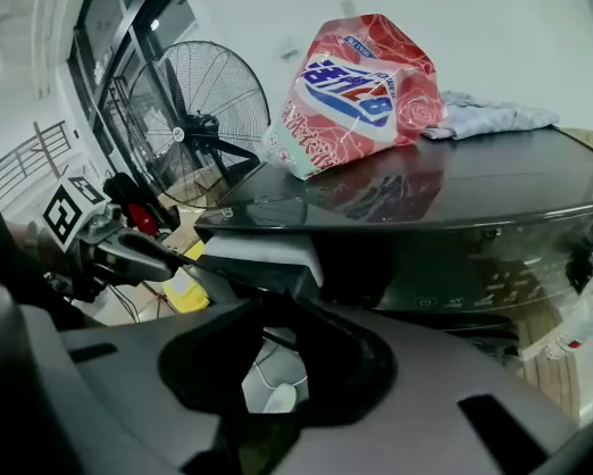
<question>For this image, determine the depth of the spot at column 227, row 256. Give it in centimetres.</question>
<answer>18.6 centimetres</answer>
<question>For this image, determine the depth of the drawer located at column 259, row 263. Give it in centimetres.</question>
<answer>16.4 centimetres</answer>
<question>For this image, determine the depth of the spot at column 420, row 313. Give it in centimetres.</question>
<answer>13.5 centimetres</answer>
<question>For this image, determine the depth of the spot at column 361, row 303. Give it in centimetres.</question>
<answer>16.2 centimetres</answer>
